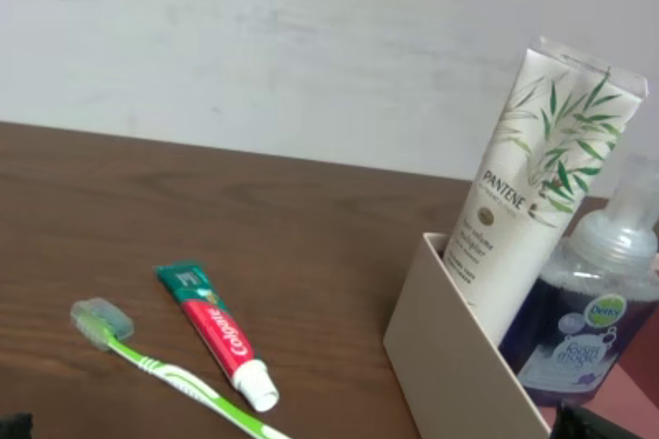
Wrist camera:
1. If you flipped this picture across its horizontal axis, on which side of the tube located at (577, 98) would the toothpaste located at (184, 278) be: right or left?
left
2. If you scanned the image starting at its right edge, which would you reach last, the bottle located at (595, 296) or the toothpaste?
the toothpaste
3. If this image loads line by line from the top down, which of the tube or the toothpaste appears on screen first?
the tube
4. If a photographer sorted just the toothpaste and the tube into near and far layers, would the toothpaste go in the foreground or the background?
the background
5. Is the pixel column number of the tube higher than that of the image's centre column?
yes
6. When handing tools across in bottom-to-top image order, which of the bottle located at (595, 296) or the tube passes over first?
the bottle
